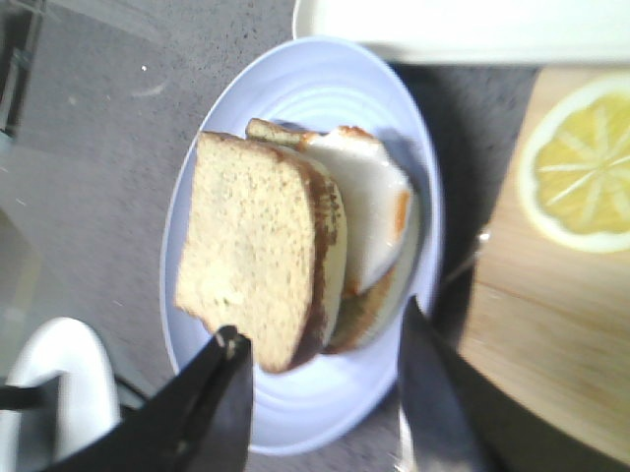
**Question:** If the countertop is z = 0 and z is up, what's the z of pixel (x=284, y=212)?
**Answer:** 0.045 m

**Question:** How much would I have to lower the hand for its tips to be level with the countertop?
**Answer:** 0.091 m

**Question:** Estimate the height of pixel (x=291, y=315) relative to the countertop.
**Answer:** 0.043 m

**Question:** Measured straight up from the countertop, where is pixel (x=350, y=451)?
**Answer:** 0.000 m

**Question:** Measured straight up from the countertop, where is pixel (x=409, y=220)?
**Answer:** 0.017 m

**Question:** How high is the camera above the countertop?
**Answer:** 0.177 m

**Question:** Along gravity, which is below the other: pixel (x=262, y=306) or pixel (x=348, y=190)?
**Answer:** pixel (x=348, y=190)

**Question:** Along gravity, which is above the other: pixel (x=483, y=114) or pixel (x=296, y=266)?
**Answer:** pixel (x=296, y=266)

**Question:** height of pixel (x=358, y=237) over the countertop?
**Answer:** 0.020 m

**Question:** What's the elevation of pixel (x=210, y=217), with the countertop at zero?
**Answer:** 0.041 m

